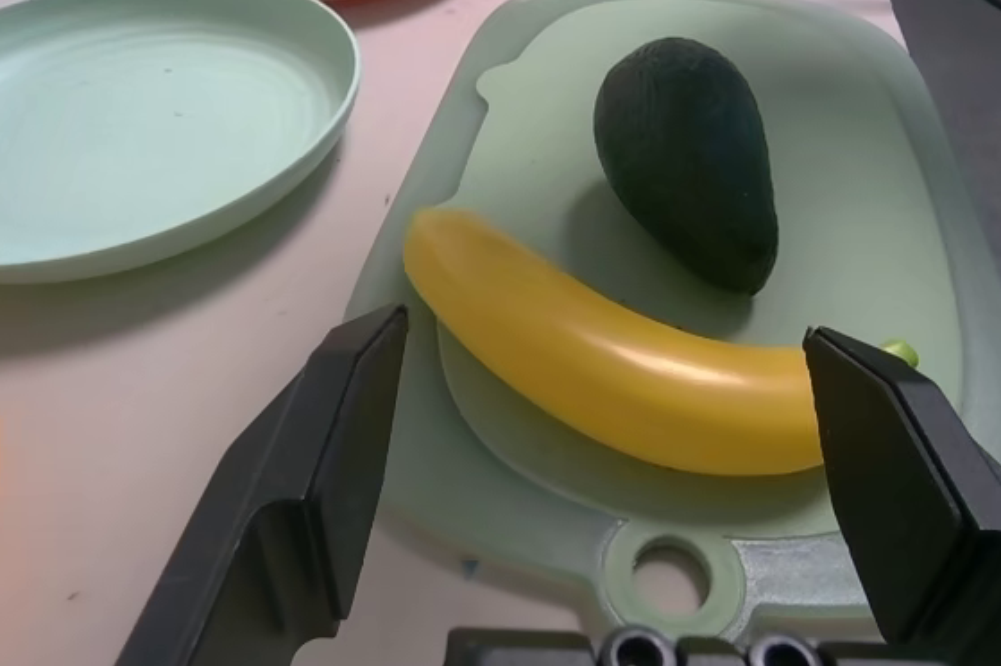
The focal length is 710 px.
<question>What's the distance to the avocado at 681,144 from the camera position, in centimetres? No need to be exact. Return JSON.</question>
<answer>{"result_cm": 22}</answer>
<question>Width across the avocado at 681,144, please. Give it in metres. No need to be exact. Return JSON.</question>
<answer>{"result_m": 0.05}</answer>
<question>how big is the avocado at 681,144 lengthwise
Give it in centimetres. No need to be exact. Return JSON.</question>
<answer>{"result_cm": 9}</answer>
